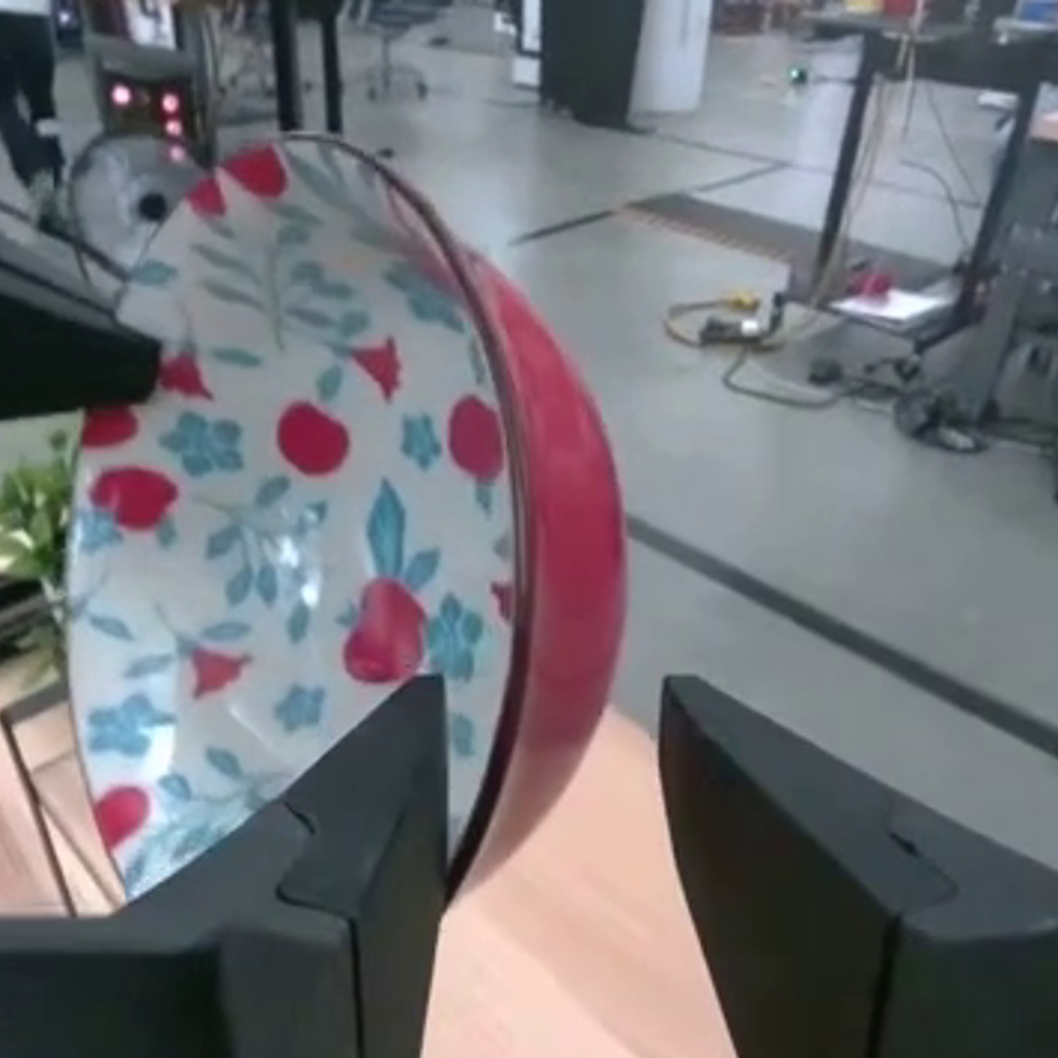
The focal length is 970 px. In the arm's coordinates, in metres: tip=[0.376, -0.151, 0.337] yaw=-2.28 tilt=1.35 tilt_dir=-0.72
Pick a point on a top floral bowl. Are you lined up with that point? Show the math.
Top floral bowl: pixel (350, 534)
Where the gripper would land if lowered straight down: (555, 706)
Error right in the picture ~ -0.030 m
Error up in the picture ~ 0.066 m
Picture right, in the arm's axes = (cos(yaw), sin(yaw)) = (cos(-2.28), sin(-2.28)) = (-0.651, -0.759)
Picture up, in the arm's axes = (-sin(yaw), cos(yaw)) = (0.759, -0.651)
Move = error right * picture right + error up * picture up = -0.030 * (-0.651, -0.759) + 0.066 * (0.759, -0.651) = (0.070, -0.020) m
New position = tip + move = (0.376, -0.151) + (0.070, -0.020) = (0.446, -0.171) m
Length of the move = sqrt(0.070**2 + (-0.020)**2) = 0.073 m
Lined up (within 0.02 m)? 0.073 >= 0.02, so no
